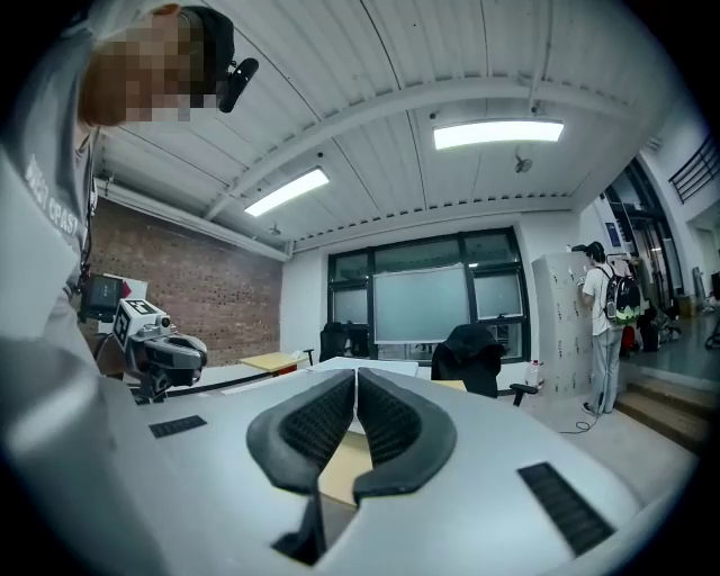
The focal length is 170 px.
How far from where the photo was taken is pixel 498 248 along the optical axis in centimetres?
246.5

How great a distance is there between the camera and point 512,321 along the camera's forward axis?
2168 millimetres

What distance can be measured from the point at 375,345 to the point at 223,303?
9.559 ft

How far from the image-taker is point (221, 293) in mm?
2566

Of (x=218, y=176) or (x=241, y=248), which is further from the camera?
(x=241, y=248)

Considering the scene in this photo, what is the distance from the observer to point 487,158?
4.695 ft

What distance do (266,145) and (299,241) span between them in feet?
8.016

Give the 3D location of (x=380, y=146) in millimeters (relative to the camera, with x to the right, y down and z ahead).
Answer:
(260, -1485, 1504)

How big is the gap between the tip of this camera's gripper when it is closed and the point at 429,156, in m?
2.291

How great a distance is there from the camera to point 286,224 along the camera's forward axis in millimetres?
3015

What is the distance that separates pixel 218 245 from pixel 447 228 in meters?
4.090

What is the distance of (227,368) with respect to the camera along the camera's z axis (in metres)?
2.469

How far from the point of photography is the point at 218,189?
5.973 ft

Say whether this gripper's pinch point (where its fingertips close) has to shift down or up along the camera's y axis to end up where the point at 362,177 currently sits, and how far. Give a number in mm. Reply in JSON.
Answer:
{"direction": "up", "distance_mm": 1454}

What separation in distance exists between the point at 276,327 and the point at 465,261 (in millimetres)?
4123

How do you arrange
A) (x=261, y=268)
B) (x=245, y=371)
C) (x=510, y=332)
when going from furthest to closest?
1. (x=261, y=268)
2. (x=245, y=371)
3. (x=510, y=332)

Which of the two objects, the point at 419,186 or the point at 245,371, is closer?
the point at 419,186

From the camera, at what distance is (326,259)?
3746mm

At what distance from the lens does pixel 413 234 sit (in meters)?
2.895

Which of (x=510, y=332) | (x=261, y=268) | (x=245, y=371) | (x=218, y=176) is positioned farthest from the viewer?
(x=261, y=268)

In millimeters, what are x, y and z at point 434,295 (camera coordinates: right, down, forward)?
(1378, 164, 2824)

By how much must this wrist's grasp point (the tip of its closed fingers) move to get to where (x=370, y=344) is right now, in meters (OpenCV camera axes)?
(0.275, 1.054, 2.980)

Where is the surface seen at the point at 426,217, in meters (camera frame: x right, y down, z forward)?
(1.185, -1.150, 2.620)

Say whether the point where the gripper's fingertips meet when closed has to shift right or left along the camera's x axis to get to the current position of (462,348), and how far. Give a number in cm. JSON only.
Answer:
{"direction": "right", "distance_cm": 83.2}

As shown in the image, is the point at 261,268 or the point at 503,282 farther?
the point at 261,268

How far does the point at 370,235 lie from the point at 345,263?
37.62 inches

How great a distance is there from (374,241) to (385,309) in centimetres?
133.1
